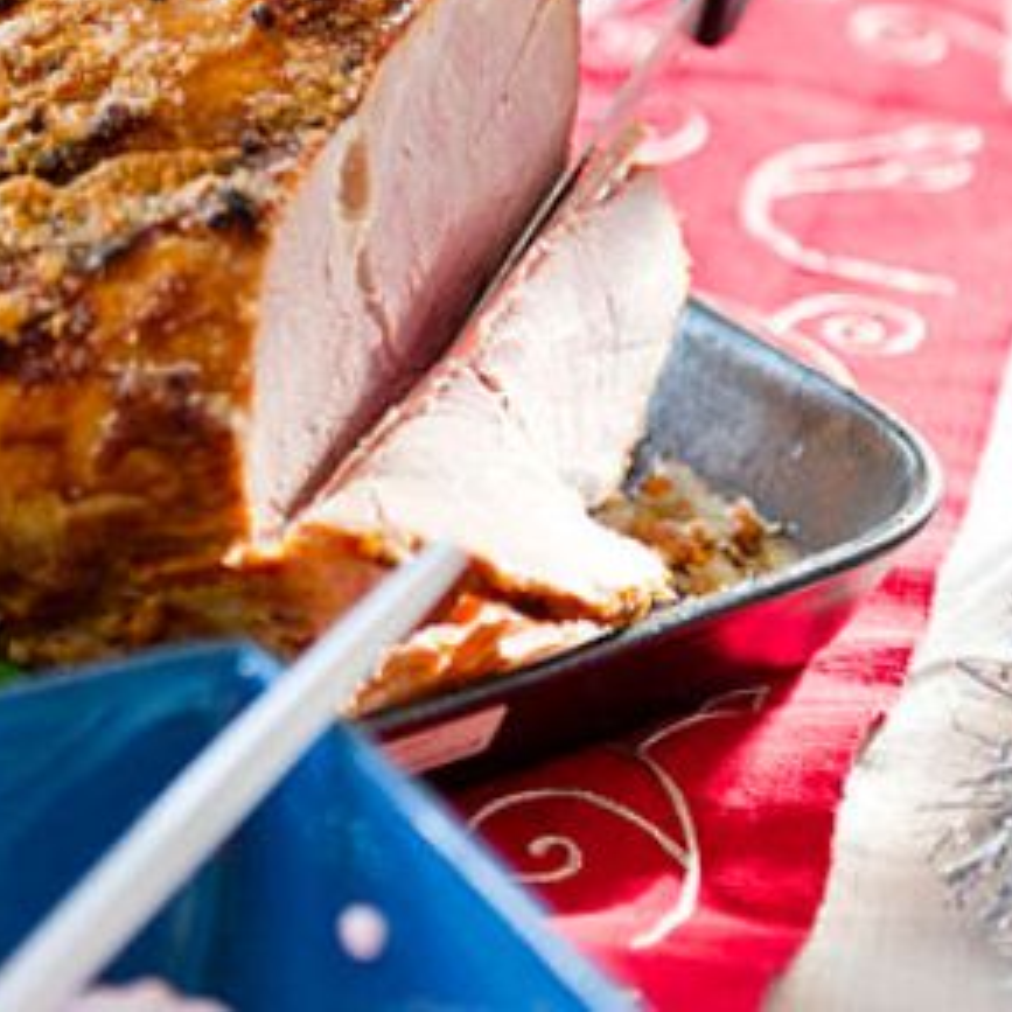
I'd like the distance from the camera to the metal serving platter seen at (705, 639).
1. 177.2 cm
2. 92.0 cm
2.
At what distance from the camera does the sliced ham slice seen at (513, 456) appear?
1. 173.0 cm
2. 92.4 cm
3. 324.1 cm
2.
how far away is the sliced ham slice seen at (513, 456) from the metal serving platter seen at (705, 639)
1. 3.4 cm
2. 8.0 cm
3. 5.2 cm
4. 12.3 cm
3.
